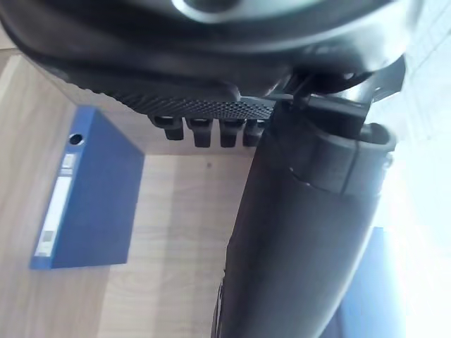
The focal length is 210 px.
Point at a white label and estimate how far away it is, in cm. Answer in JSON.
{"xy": [46, 243], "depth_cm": 33.5}
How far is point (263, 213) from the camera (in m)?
0.06
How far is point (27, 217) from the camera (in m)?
0.33
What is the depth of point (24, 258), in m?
0.32
